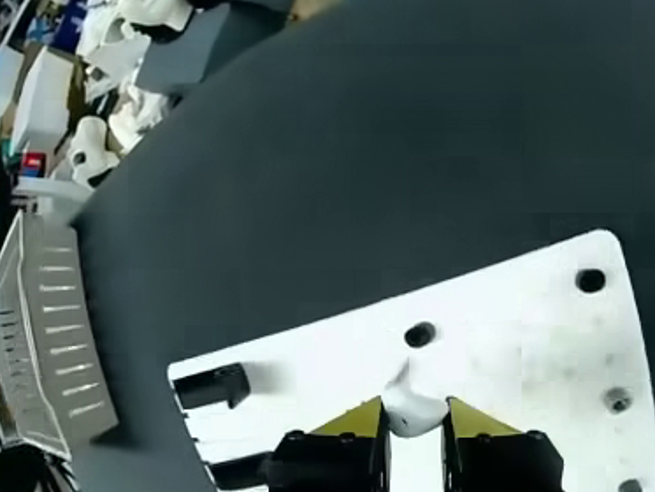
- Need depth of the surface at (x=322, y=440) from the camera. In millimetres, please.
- 90 millimetres
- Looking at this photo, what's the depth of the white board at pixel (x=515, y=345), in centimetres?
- 14.5 centimetres
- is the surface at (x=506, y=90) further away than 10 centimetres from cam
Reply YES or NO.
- YES
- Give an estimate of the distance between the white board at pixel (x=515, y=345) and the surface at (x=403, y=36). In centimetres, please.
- 17.2 centimetres
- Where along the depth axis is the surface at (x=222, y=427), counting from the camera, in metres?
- 0.230 metres
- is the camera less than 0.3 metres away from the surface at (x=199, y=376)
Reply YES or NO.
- YES
